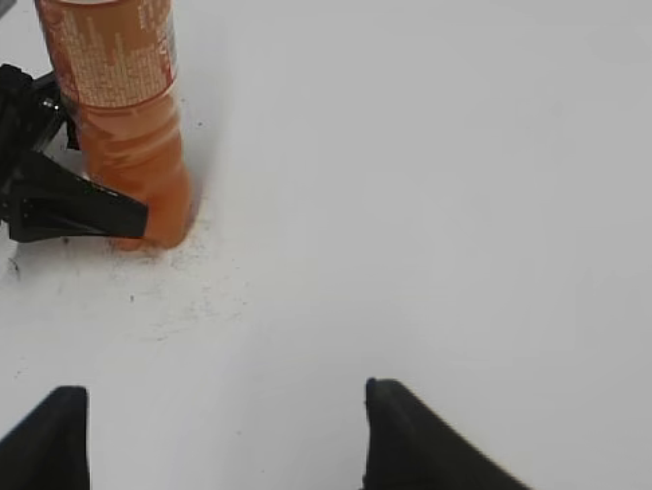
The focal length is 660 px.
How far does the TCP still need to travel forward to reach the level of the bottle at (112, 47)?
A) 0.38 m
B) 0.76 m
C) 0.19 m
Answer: C) 0.19 m
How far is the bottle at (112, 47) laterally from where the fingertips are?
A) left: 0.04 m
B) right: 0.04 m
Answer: A) left: 0.04 m
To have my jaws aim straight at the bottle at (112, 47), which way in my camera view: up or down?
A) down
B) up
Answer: B) up
